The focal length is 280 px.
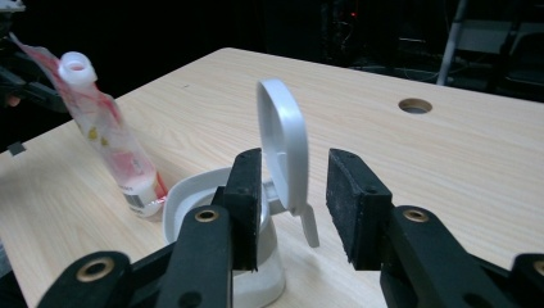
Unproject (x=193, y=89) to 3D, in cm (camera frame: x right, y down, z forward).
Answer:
(-16.6, -14.0, 59.3)

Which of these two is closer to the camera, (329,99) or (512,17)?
(329,99)

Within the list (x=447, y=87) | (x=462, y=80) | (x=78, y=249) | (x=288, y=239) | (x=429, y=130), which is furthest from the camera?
(x=462, y=80)

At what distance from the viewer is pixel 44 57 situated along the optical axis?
206 mm

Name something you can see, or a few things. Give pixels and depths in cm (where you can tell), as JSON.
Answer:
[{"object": "lid", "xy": [282, 144]}, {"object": "pouch", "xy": [109, 143], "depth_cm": 25.2}]

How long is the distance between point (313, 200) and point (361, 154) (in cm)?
10.2

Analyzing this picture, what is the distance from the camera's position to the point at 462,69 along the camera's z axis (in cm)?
166.9

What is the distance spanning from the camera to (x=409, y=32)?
74.44 inches

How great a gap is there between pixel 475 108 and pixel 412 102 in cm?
8.7

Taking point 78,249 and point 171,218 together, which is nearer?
point 171,218

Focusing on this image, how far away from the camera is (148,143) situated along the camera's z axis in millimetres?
456

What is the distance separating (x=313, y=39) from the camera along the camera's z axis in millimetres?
1598

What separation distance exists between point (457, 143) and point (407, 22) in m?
1.860

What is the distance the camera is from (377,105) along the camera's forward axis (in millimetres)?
456

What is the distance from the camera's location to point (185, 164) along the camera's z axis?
401mm

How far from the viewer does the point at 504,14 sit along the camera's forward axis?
4.003 ft

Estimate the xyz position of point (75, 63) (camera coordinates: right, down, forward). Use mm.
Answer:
(-144, -67, 203)
